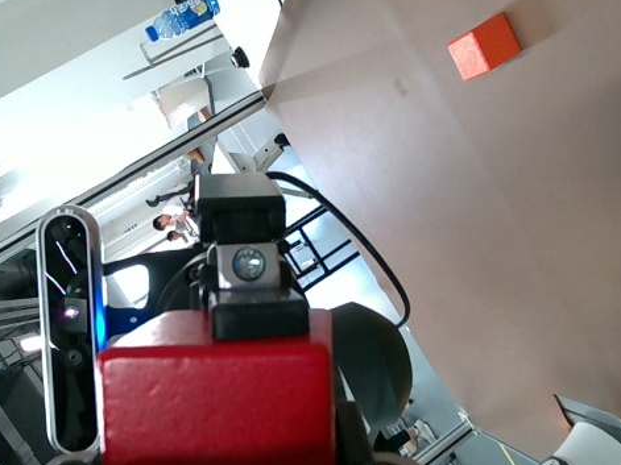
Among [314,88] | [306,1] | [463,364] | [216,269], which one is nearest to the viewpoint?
[216,269]

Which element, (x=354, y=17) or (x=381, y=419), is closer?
(x=381, y=419)

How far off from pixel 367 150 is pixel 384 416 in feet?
2.919

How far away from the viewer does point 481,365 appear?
48.23 inches

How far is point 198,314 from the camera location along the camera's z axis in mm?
145

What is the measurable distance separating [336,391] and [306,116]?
1.119m

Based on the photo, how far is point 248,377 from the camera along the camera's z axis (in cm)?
10.7

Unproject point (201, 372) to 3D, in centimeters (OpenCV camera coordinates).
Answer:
(-2.3, 3.0, 10.7)

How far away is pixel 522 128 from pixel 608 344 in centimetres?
35.3

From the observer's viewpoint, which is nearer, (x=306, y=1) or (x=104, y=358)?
(x=104, y=358)

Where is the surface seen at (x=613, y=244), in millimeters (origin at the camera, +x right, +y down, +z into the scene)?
(372, 15, 641)

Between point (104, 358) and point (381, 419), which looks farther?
point (381, 419)

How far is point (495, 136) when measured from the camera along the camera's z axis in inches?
28.43

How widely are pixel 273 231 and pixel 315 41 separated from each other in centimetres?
97.3

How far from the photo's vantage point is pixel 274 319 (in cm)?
11.5

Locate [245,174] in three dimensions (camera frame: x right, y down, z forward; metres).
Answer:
(-0.020, -0.018, 0.160)

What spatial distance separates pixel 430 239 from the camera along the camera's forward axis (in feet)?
3.561

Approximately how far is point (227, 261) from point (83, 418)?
235 millimetres

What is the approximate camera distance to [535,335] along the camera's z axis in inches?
36.49

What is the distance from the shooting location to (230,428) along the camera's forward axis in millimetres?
107

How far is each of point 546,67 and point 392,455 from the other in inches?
22.51

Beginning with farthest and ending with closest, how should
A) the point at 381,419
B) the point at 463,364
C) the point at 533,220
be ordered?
1. the point at 463,364
2. the point at 533,220
3. the point at 381,419

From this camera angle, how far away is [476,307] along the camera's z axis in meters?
1.072
